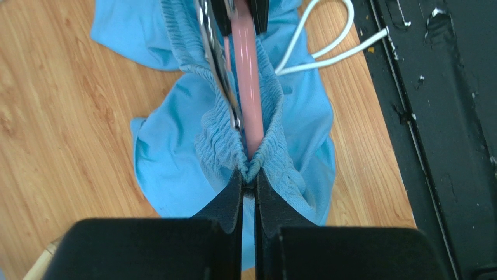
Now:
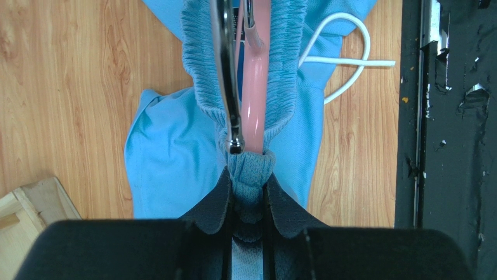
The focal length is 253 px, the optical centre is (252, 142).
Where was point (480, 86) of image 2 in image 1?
[438, 10]
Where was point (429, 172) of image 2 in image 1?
[418, 112]
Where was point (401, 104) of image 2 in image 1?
[368, 55]
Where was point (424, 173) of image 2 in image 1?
[413, 115]
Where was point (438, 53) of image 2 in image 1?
out of view
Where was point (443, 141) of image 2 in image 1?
[421, 77]
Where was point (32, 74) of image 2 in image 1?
[34, 141]
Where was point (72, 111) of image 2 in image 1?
[75, 162]
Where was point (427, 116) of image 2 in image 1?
[396, 58]
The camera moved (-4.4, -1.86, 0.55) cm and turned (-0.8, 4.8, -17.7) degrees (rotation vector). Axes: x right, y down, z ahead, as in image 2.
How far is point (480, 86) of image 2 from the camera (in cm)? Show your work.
Same point in image 1: (438, 10)
Lens distortion: small
With the camera's turn undone = (438, 10) rotated by (0.8, -4.8, 17.7) degrees = (438, 70)
Shift in x = 438 - 480 = -42 px
Pixels from centre = 438 - 252 = 186 px
Depth = (focal length * move right - pixels from centre * move ahead) / shift = (253 * (-4.4) - 186 * 0.55) / (-42) = (-1113.2 - 102.3) / (-42) = -1215.5 / (-42) = 28.9 cm
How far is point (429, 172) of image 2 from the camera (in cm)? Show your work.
Same point in image 1: (418, 112)
Lens distortion: small
With the camera's turn undone = (418, 112) rotated by (0.8, -4.8, 17.7) degrees = (391, 156)
Shift in x = 391 - 429 = -38 px
Pixels from centre = 391 - 252 = 139 px
Depth = (focal length * move right - pixels from centre * move ahead) / shift = (253 * (-4.4) - 139 * 0.55) / (-38) = (-1113.2 - 76.45) / (-38) = -1189.65 / (-38) = 31.3 cm
